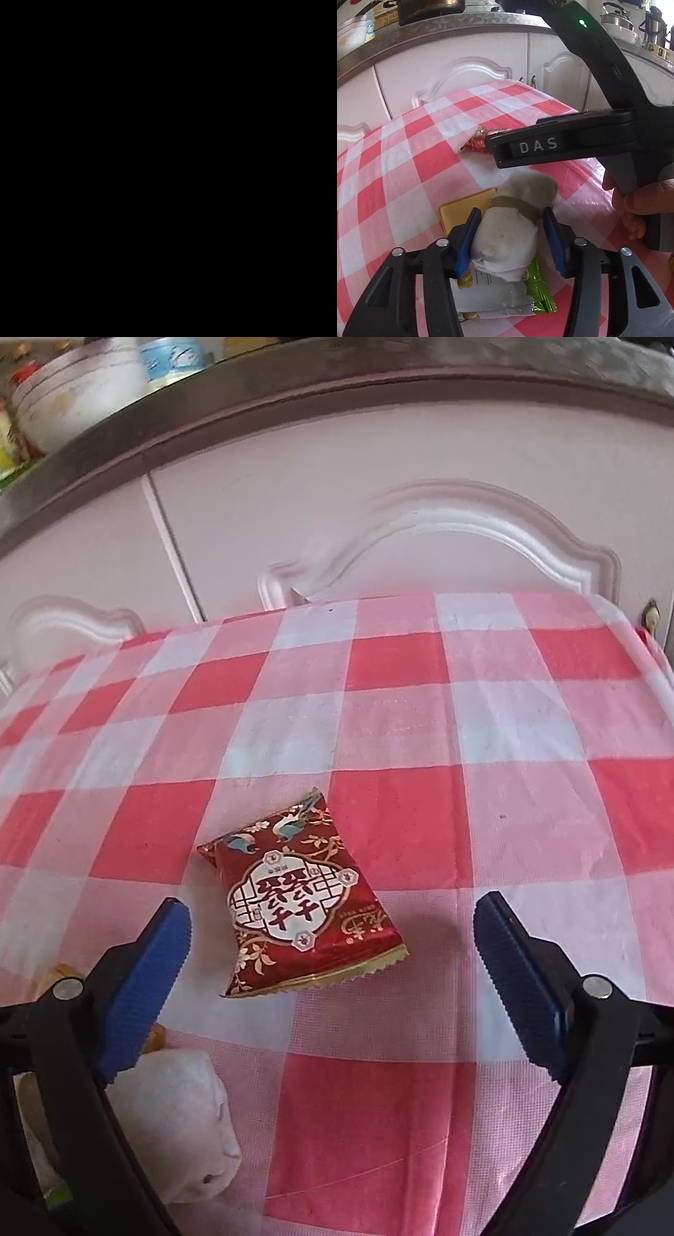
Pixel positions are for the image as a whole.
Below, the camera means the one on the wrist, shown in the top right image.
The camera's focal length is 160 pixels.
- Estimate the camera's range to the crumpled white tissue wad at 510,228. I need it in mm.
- roughly 95 mm
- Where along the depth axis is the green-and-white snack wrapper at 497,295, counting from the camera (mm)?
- roughly 93 mm
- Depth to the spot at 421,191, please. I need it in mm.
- roughly 160 mm
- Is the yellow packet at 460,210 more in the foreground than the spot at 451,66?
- yes
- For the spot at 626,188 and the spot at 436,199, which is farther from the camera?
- the spot at 436,199
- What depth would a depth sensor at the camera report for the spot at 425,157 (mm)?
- roughly 197 mm
